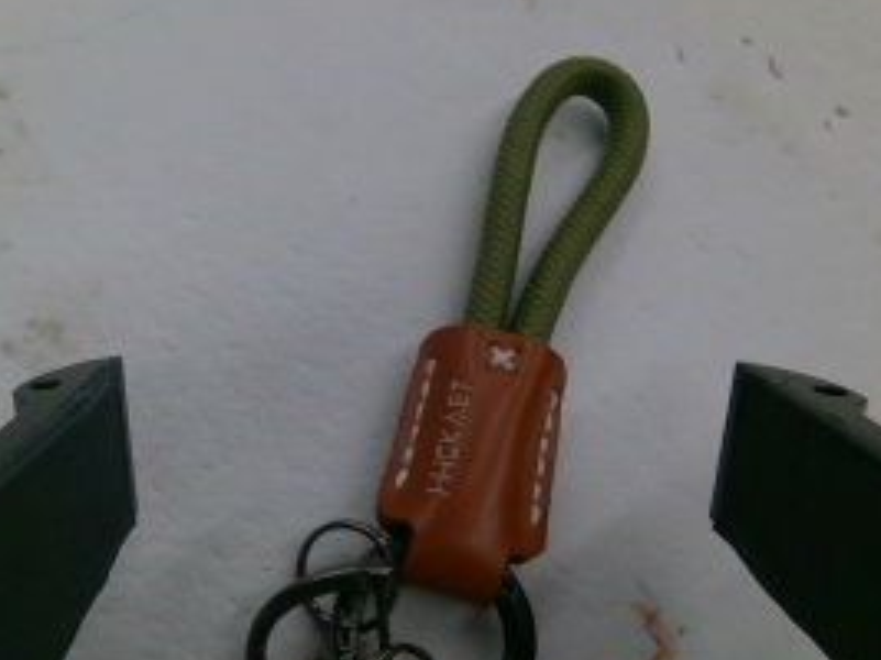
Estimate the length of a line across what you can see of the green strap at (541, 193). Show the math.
Actual size: about 2.2 cm
Endpoints: (495, 171), (604, 225)
Apparent size = sqrt((604 - 495)^2 + (225 - 171)^2) = 122 px
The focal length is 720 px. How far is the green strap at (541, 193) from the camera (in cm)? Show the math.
Depth = focal length * actual size / apparent size = 720 * 2.2 / 122 = 13.0 cm
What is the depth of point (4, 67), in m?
0.140
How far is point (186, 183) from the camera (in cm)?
13.2
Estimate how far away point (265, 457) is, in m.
0.112
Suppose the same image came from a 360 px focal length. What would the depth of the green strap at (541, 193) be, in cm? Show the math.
Depth = focal length * actual size / apparent size = 360 * 2.2 / 122 = 6.5 cm
